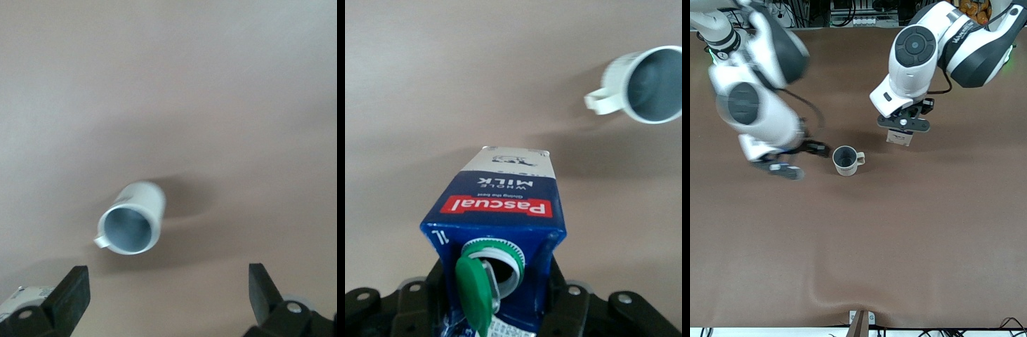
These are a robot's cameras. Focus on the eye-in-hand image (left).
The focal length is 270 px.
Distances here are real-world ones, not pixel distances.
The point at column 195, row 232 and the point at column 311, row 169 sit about 0.228 m from each other.
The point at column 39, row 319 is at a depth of 0.104 m.
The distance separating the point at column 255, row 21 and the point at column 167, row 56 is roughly 0.133 m.
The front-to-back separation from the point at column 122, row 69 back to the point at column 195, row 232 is 0.081 m.
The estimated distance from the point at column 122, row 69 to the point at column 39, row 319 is 0.374 m.
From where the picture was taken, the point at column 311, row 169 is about 0.426 m away.
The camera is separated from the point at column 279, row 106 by 0.401 m.
